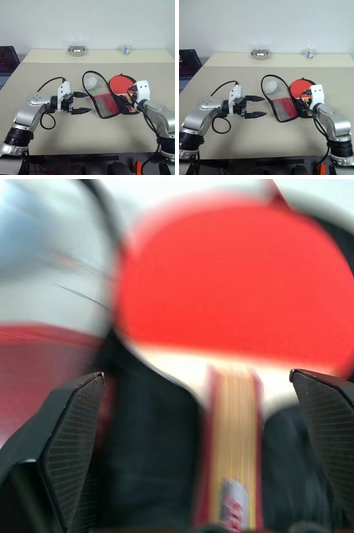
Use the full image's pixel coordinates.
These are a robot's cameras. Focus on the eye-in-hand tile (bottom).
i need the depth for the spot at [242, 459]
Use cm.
approximately 15.9cm
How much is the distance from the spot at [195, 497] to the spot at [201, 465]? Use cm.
approximately 1.6cm
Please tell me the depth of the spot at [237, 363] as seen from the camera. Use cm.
approximately 18.5cm
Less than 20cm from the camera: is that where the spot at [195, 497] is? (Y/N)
Y
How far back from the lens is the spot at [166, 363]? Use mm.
approximately 186mm
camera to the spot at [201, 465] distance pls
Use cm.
approximately 15.9cm
